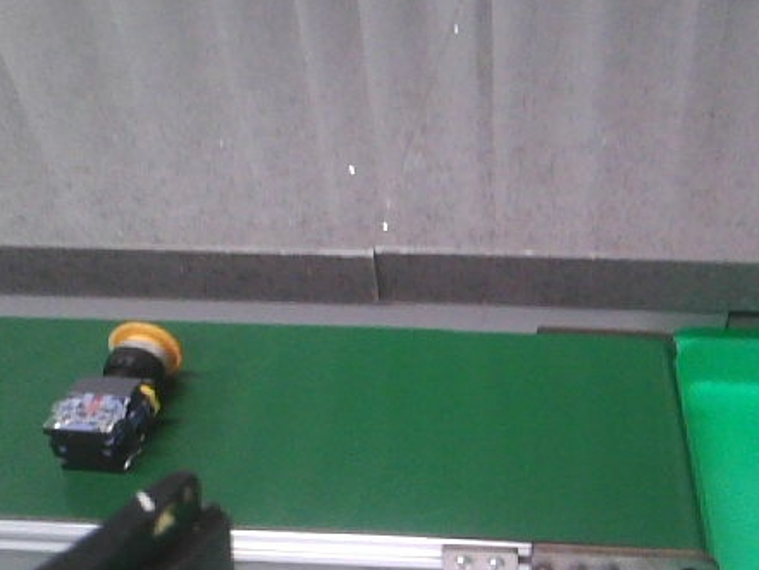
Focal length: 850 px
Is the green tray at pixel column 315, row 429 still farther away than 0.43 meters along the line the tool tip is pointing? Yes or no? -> no
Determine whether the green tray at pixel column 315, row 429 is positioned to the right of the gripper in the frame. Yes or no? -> no
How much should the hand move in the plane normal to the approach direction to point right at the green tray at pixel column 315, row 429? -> left: 0.087 meters and down: 0.145 meters
